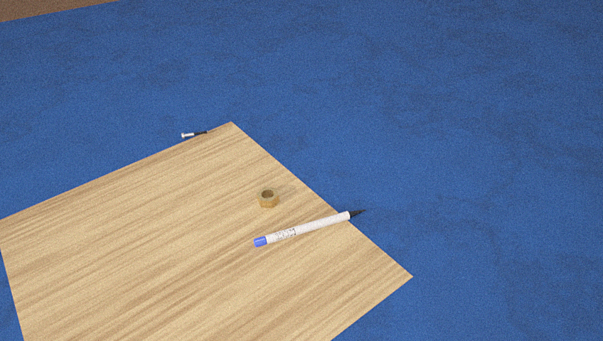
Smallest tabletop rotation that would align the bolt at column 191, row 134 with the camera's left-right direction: 13°
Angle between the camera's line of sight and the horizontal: 41°
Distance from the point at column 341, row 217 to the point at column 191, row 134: 22.2 centimeters
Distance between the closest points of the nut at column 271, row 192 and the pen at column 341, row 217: 3.5 centimeters
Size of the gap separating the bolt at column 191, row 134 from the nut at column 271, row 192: 13.1 centimeters
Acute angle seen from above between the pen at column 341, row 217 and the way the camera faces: 73°
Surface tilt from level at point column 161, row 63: 0°
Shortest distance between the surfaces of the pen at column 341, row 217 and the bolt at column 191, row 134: 18.3 centimeters
